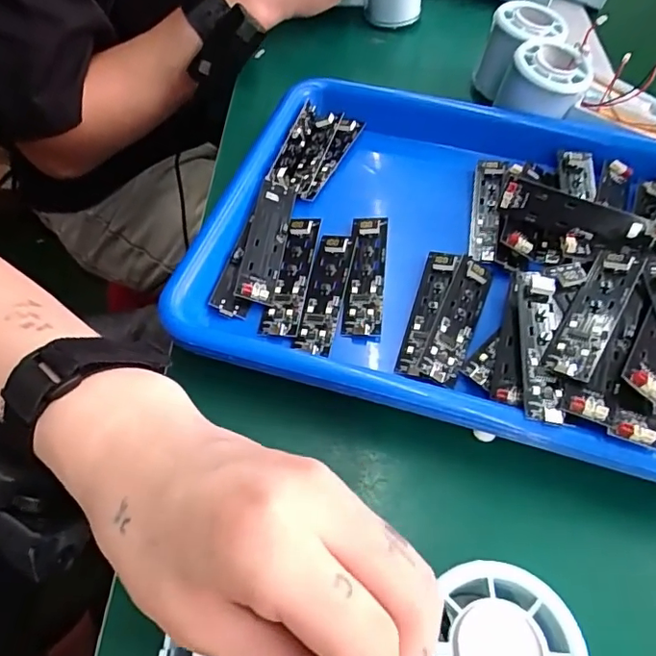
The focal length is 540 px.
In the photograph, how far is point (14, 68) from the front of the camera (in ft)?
1.34

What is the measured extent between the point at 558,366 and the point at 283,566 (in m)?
0.18

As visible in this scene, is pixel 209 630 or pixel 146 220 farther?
pixel 146 220

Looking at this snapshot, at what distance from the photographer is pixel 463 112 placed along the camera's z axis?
0.39 metres

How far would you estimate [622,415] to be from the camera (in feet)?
0.81

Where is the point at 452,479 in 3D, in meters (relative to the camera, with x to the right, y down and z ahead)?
(0.068, 0.082, 0.292)

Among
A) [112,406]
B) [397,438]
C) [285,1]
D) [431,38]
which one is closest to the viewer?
[112,406]

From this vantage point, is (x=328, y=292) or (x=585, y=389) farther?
(x=328, y=292)

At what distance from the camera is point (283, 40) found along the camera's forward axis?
51.8cm

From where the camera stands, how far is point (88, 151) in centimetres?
49.3

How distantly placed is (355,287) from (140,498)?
19.0cm

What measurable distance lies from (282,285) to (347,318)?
0.149 ft

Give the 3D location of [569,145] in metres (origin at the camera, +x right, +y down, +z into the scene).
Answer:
(0.175, -0.131, 0.387)

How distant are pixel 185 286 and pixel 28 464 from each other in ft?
0.41

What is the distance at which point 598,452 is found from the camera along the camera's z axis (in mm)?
248

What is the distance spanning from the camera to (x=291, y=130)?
0.39 m

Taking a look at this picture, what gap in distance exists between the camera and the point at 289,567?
142 millimetres

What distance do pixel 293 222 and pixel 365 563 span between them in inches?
9.44

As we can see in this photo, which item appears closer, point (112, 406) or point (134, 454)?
point (134, 454)

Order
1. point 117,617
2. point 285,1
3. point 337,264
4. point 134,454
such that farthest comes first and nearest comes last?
point 285,1, point 337,264, point 117,617, point 134,454

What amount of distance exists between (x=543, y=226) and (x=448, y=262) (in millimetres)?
67

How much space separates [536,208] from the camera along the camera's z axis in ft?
1.10

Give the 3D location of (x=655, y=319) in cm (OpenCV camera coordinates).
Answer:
(16.9, -0.4, 27.7)
